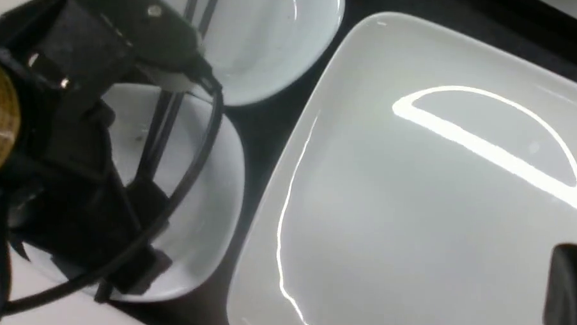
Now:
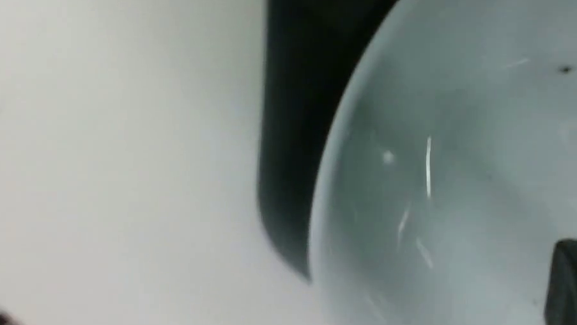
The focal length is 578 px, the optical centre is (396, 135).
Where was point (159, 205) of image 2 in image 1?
out of view
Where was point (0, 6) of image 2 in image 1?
out of view
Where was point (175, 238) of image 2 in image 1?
out of view
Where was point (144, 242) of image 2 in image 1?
out of view
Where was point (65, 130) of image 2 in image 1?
out of view
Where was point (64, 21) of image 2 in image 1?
out of view
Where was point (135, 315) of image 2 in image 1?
out of view
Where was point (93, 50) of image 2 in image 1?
out of view
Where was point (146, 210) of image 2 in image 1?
out of view
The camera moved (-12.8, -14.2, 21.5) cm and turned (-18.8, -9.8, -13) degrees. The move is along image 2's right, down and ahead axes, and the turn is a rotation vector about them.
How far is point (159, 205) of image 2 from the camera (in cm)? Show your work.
In image 1: out of view, so can't triangulate
Depth ~ 18.2 cm
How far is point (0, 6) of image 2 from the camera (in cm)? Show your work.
In image 1: out of view, so can't triangulate
Depth ~ 16.9 cm
